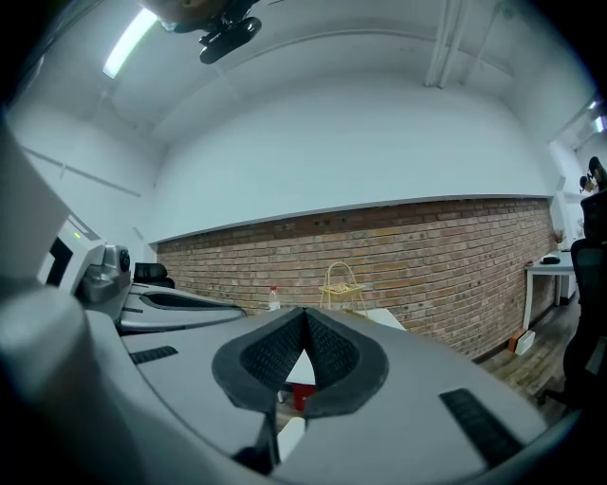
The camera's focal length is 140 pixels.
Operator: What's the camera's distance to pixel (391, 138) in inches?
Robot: The z-distance from the camera to pixel (391, 138) is 32.4 inches.
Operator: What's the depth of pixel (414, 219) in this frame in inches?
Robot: Seen from the camera, pixel (414, 219) lies at a depth of 33.2 inches.
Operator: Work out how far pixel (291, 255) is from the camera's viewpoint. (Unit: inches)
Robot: Measured from the camera, pixel (291, 255) is 40.6 inches away.
